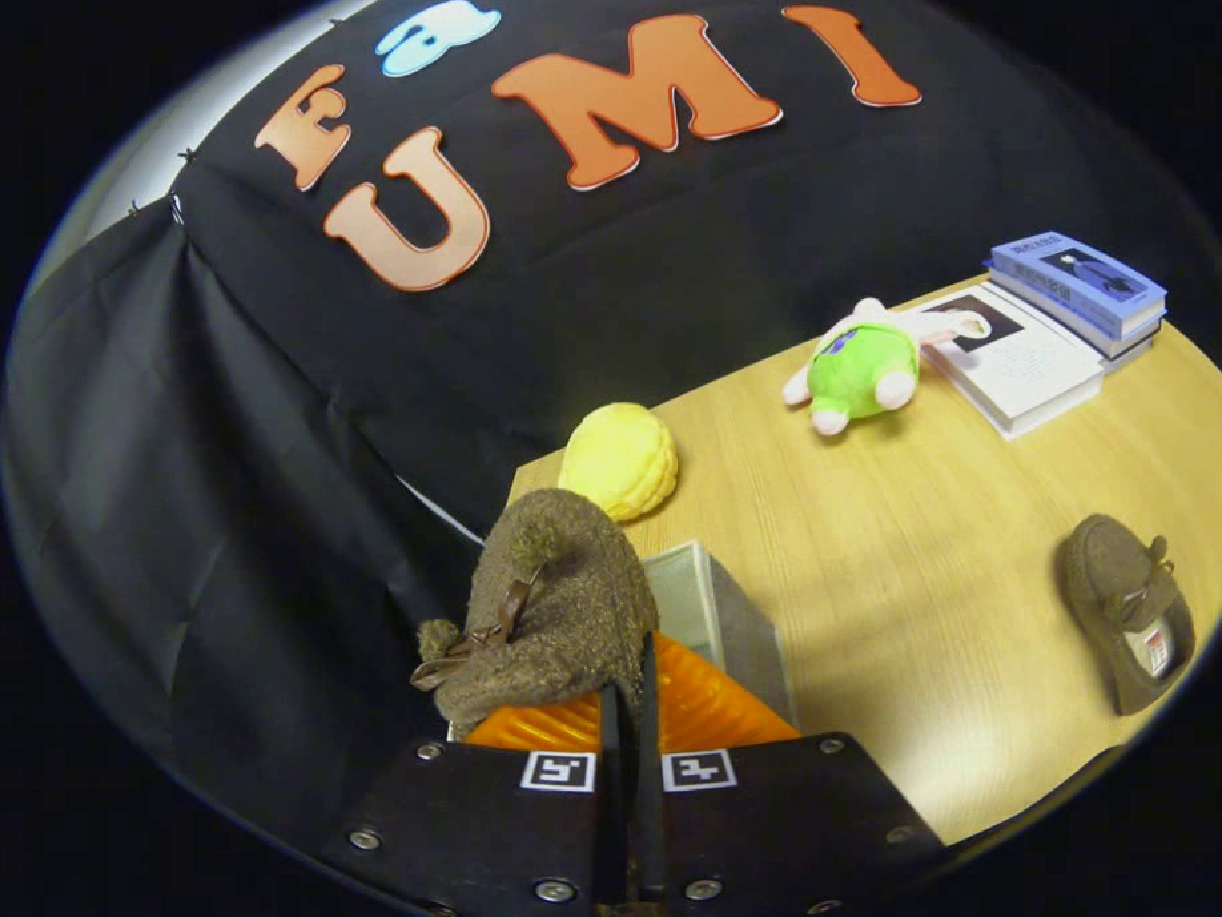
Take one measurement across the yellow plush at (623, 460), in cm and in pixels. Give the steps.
True size: about 14.3 cm
Edge pixels: (574, 431), (674, 490)
Apparent size = sqrt((674 - 574)^2 + (490 - 431)^2) = 116 px
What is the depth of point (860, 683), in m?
0.26
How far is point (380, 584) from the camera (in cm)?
73.2
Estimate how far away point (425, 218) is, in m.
0.56
